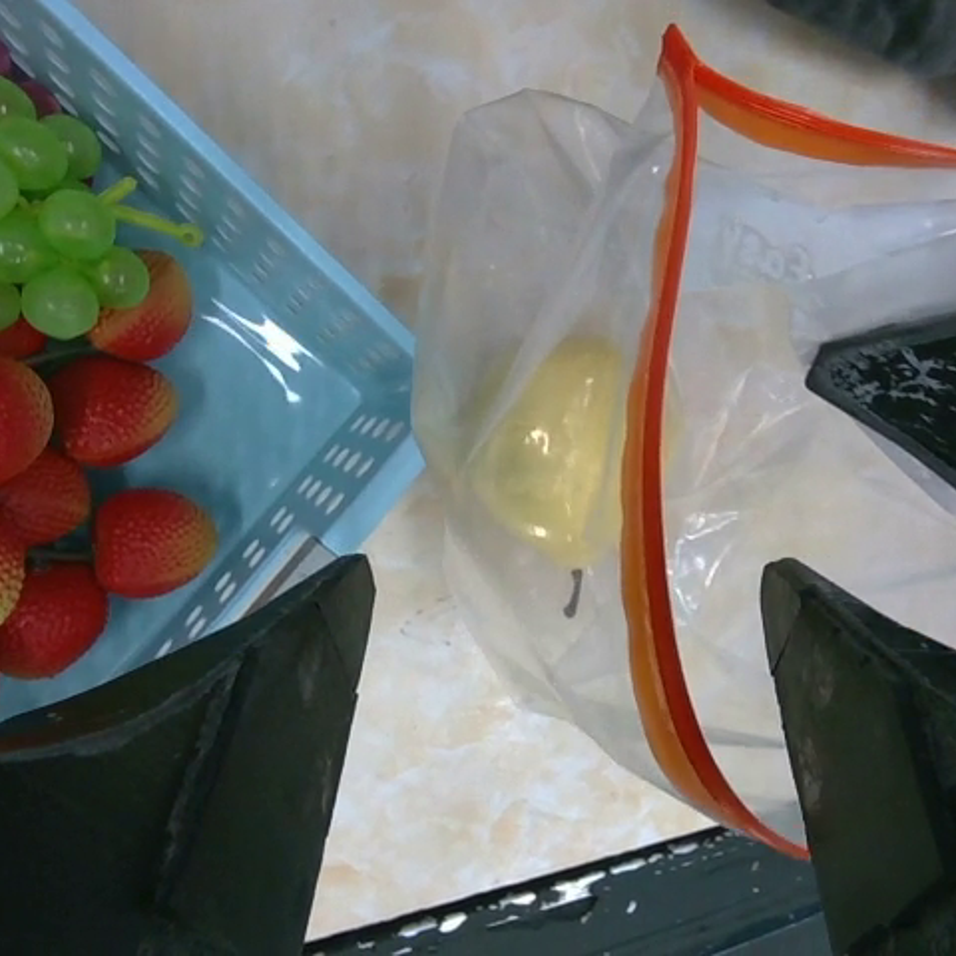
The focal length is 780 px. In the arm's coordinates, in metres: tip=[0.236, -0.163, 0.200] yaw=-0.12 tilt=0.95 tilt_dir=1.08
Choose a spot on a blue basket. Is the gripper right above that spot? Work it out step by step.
Blue basket: pixel (289, 369)
Where the gripper would land: (371, 523)
Offset right in the picture: about -0.032 m
Offset up in the picture: about 0.060 m
Picture right, in the arm's axes = (cos(yaw), sin(yaw)) = (cos(-0.12), sin(-0.12)) = (0.993, -0.120)
Picture up, in the arm's axes = (-sin(yaw), cos(yaw)) = (0.120, 0.993)
Move = offset right * picture right + offset up * picture up = -0.032 * (0.993, -0.120) + 0.060 * (0.120, 0.993) = (-0.025, 0.063) m
Goal = tip + move = (0.236, -0.163) + (-0.025, 0.063) = (0.211, -0.100) m
Distance to move = sqrt((-0.025)^2 + 0.063^2) = 0.068 m
Lined up (within 0.02 m)? 0.068 >= 0.02, so no
